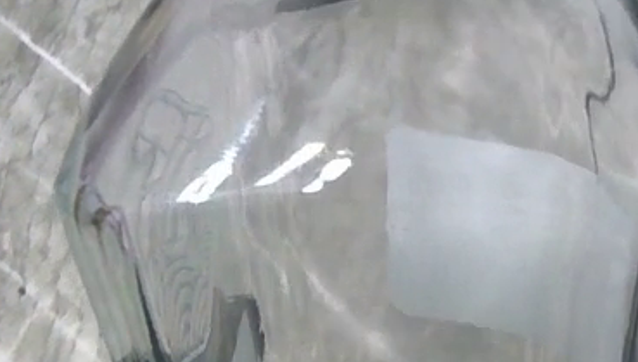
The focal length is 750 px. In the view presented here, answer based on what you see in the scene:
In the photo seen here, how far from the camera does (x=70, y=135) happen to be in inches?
13.60

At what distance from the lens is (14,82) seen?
1.204 feet

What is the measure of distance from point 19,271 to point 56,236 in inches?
0.75

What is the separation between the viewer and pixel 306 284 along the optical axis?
67 millimetres

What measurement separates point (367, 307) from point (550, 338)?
0.017 m

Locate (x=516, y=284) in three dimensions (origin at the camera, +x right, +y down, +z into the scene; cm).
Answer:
(1.8, 0.9, 6.5)

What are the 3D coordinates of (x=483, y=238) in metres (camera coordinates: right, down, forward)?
(0.014, 0.005, 0.064)

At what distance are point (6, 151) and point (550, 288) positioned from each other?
0.324 meters

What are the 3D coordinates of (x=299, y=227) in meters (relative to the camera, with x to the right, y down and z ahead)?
(-0.001, 0.004, 0.065)

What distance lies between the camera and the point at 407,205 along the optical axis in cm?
6.4

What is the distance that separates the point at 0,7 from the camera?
1.280 feet

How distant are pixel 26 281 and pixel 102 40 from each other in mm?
117

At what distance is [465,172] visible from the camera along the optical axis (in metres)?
0.064

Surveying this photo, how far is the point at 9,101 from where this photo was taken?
1.189ft

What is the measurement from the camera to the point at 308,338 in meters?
0.069

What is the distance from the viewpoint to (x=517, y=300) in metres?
0.065
